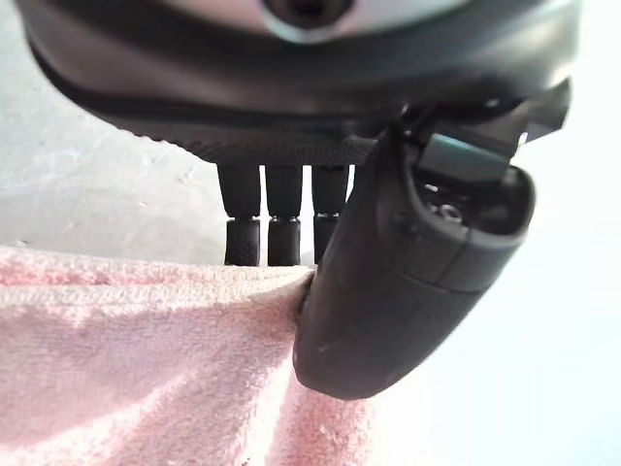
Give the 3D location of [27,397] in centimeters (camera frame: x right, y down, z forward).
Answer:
(-11.2, 6.1, 11.3)

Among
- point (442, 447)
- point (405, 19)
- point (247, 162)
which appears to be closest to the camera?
point (405, 19)

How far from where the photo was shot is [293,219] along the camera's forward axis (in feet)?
0.51

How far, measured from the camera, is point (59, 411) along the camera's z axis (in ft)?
0.38

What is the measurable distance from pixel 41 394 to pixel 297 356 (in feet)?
0.35

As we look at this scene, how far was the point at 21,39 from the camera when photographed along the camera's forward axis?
0.871ft

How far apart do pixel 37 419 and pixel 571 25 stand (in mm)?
191

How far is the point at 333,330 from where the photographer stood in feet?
0.23

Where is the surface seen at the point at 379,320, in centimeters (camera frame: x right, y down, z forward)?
(1.4, 1.6, 6.1)

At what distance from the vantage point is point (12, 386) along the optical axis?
0.366 feet

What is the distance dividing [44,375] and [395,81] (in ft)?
0.51

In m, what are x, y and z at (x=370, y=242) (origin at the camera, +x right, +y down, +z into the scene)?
(0.011, 0.000, 0.055)

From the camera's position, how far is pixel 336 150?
0.241 feet

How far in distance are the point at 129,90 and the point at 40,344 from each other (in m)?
0.11

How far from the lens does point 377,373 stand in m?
0.07

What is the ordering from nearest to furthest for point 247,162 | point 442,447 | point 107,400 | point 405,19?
point 405,19 < point 247,162 < point 107,400 < point 442,447

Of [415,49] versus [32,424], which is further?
[32,424]

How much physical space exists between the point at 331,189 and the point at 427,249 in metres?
0.09

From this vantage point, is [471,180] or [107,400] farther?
[107,400]

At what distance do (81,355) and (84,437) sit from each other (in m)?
0.04

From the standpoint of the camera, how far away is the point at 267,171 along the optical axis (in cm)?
13.7

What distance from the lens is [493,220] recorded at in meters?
0.05

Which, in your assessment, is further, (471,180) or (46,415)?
(46,415)
